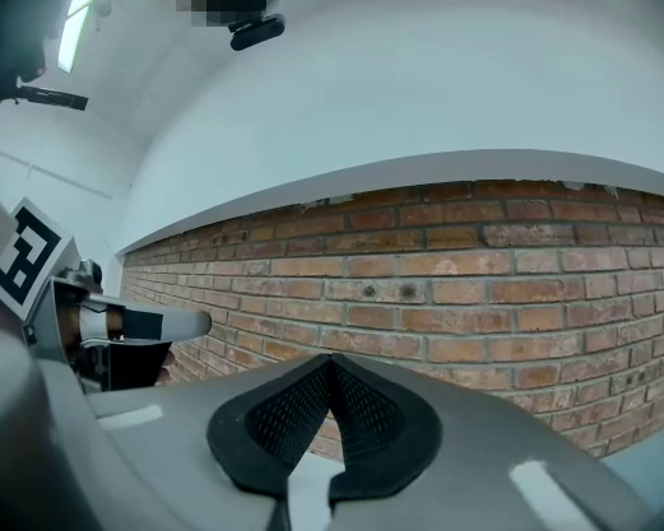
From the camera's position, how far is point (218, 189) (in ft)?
1.711

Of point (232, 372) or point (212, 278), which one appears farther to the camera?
point (212, 278)

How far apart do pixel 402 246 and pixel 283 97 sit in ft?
1.946

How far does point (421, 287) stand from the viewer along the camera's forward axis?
0.371 meters

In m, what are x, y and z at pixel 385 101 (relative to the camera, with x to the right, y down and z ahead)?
(0.114, -0.352, 0.329)

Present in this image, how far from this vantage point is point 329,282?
18.16 inches

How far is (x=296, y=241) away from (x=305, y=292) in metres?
0.145

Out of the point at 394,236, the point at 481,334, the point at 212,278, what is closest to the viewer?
the point at 481,334

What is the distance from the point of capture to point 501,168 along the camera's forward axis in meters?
0.263

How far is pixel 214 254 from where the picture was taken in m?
0.692

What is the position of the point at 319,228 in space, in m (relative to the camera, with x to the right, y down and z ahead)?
(-0.034, -0.098, 0.502)

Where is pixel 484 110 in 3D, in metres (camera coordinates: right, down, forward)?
(0.283, -0.289, 0.238)

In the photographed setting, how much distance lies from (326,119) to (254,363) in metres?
0.681

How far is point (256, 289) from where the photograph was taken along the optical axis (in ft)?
1.834

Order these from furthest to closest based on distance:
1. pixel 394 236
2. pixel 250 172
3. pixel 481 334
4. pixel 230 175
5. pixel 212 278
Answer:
pixel 212 278
pixel 230 175
pixel 250 172
pixel 394 236
pixel 481 334

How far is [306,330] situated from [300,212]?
0.327 m

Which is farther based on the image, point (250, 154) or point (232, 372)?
point (232, 372)

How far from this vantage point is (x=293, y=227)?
0.541m

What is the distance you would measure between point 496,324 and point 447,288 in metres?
0.120

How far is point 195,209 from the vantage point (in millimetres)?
567

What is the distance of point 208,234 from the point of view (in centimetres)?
74.0

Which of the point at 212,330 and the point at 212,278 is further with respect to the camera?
the point at 212,278

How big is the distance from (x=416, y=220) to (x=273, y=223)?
0.411 metres
